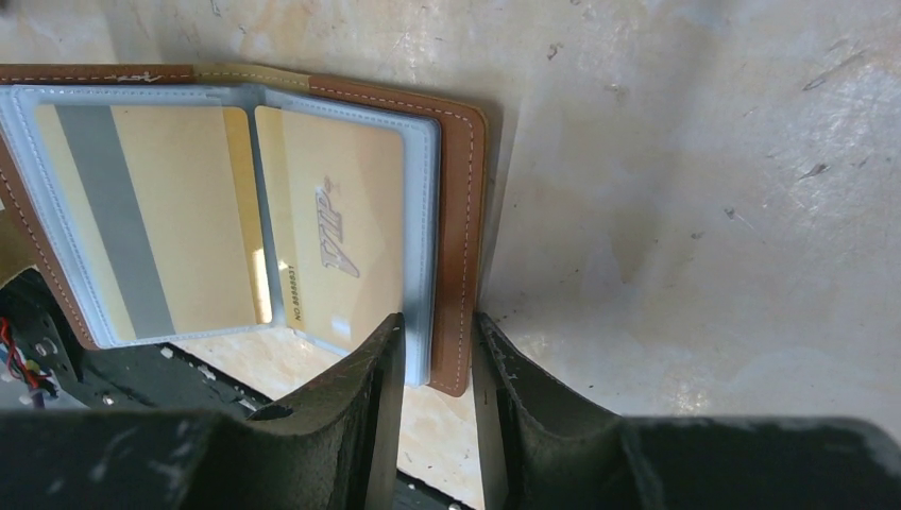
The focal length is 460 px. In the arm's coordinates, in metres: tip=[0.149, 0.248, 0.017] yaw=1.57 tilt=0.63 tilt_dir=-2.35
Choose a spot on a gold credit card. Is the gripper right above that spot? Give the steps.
Gold credit card: at (333, 159)
Where the gripper would land: (438, 321)
Gap right in the picture ≈ -0.030 m
Gap up in the picture ≈ 0.051 m
Picture right, in the arm's axes = (cos(yaw), sin(yaw)) = (cos(1.57), sin(1.57)) = (0.001, 1.000)
Picture up, in the arm's axes = (-sin(yaw), cos(yaw)) = (-1.000, 0.001)
Move = gap right · picture right + gap up · picture up = -0.030 · (0.001, 1.000) + 0.051 · (-1.000, 0.001) = (-0.051, -0.030) m
Target = tip + move = (0.149, 0.248) + (-0.051, -0.030) = (0.098, 0.218) m
Distance to move = √((-0.051)² + (-0.030)²) = 0.059 m
Lined up (within 0.02 m)? 0.059 ≥ 0.02, so no
